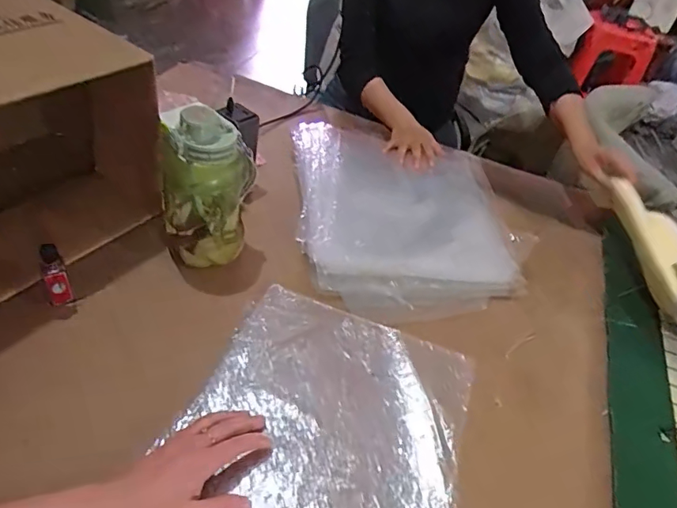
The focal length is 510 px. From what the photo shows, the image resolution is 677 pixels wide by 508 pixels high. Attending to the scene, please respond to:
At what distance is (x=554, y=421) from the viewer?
0.638 metres

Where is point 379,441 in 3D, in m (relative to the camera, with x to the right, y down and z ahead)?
(0.046, 0.213, 0.581)

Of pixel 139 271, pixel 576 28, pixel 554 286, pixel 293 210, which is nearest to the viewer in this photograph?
pixel 139 271

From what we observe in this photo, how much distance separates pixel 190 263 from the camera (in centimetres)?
71.7

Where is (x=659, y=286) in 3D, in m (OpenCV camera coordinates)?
(0.507, 0.051, 0.805)

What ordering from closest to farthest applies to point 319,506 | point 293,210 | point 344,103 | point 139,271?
1. point 319,506
2. point 139,271
3. point 293,210
4. point 344,103

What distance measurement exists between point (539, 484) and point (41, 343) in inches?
23.62

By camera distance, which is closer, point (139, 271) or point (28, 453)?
point (28, 453)

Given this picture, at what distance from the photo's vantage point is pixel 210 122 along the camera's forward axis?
62.0cm

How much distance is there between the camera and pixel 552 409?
0.652 m

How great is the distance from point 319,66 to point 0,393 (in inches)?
41.11

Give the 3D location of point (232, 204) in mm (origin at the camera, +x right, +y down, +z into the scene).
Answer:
(-143, -67, 685)

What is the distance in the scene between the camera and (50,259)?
1.940 feet

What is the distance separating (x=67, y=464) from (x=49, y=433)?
41 millimetres

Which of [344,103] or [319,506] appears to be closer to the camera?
[319,506]

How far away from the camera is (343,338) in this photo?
2.214 ft

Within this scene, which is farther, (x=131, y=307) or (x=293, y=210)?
(x=293, y=210)

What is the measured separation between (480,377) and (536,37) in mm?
752

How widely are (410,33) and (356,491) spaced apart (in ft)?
3.408

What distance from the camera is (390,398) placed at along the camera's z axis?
2.038 ft

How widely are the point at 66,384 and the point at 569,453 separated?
60.7 cm

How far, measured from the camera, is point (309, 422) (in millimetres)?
583

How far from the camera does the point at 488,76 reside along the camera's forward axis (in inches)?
96.52
